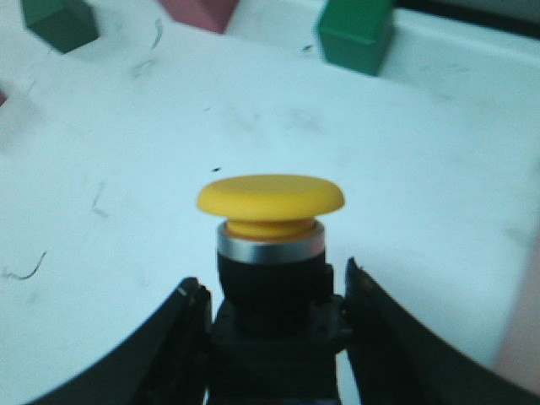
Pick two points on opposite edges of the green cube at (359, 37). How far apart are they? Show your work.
Real span ≈ 6.0 cm
Opposite edges: (319, 37), (391, 37)
Apparent span = 391 − 319 = 72 px
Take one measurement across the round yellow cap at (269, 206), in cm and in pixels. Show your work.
Real span ≈ 3.7 cm
Opposite edges: (197, 206), (342, 206)
Apparent span = 342 − 197 = 145 px
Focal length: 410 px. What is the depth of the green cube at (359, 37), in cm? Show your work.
Depth = focal length × real span ÷ apparent span = 410 × 6.0 ÷ 72 = 34.2 cm
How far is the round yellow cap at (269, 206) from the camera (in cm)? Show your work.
Depth = focal length × real span ÷ apparent span = 410 × 3.7 ÷ 145 = 10.5 cm
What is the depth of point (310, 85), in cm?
36.3
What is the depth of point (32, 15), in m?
0.398
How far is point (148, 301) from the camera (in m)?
0.348
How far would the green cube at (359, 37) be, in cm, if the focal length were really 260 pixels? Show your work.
Depth = focal length × real span ÷ apparent span = 260 × 6.0 ÷ 72 = 21.7 cm
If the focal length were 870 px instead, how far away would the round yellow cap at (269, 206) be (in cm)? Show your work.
Depth = focal length × real span ÷ apparent span = 870 × 3.7 ÷ 145 = 22.2 cm
